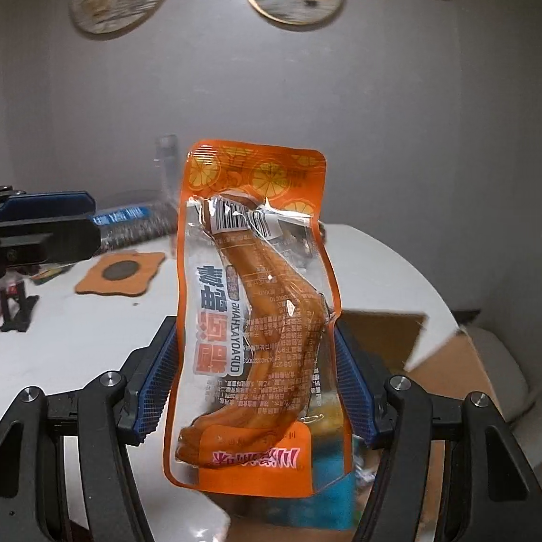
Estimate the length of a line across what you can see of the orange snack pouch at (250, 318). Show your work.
True span ≈ 6.3 cm
Opposite edges: (178, 314), (333, 324)
Apparent span = √((333 - 178)² + (324 - 314)²) = 155 px
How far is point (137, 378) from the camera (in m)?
0.075
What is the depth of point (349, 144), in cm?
113.1
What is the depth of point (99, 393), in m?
0.066
